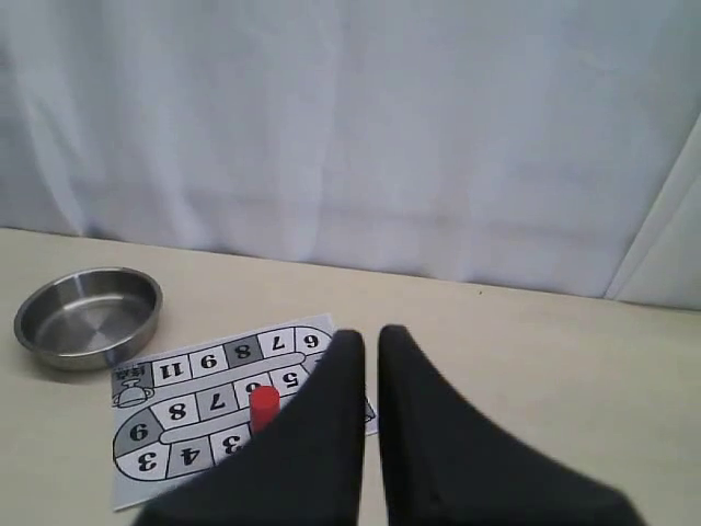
What is the distance between the camera and point (x=385, y=316)?
80.3 cm
Between point (x=219, y=350) and point (x=73, y=206), which is at greater depth?
Point (x=73, y=206)
How much distance separates the camera from point (x=103, y=387)?
67.2 cm
Is point (x=20, y=157) less than 50 cm out from the lens? (Y/N)
N
Determine whether point (x=204, y=72) or point (x=667, y=473) is closer to the camera.
Point (x=667, y=473)
